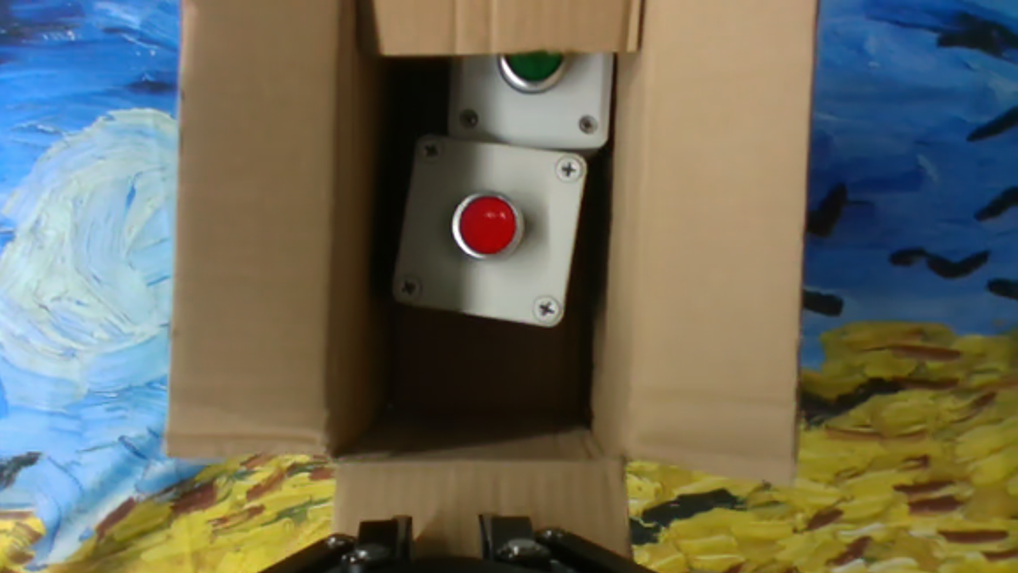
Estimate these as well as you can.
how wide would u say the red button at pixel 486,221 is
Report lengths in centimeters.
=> 2.6 cm
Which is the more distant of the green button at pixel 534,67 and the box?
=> The box
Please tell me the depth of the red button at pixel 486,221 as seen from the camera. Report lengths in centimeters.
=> 32.2 cm
